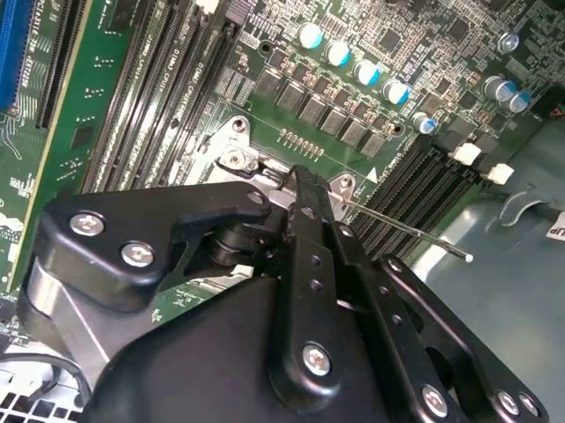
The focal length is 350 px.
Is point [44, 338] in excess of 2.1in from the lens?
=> yes
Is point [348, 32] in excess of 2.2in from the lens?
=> yes
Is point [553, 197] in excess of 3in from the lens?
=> yes
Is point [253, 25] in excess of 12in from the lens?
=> no
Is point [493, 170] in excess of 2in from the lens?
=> yes
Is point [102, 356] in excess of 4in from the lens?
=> no
